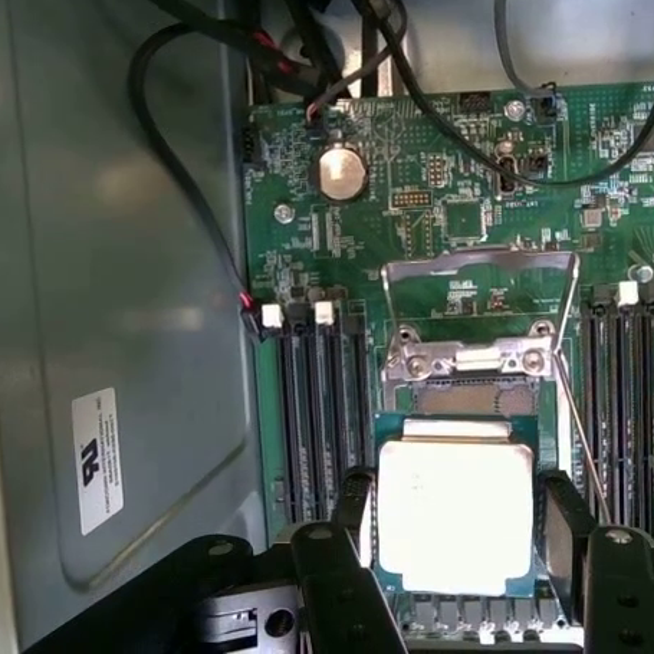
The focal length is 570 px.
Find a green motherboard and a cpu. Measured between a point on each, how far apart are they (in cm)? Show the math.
Green motherboard: pixel (462, 220), depth: about 22.8 cm
Cpu: pixel (454, 516), depth: about 14.4 cm
Gap in the image plane: about 9.0 cm
Depth gap = 22.8 - 14.4 = 8.4 cm
Straight-line distance = sqrt(gap in the image plane^2 + depth gap^2) = sqrt(9.0^2 + 8.4^2) = 12.3 cm
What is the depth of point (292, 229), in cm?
23.1
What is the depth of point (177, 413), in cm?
16.9
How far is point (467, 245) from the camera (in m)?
0.229
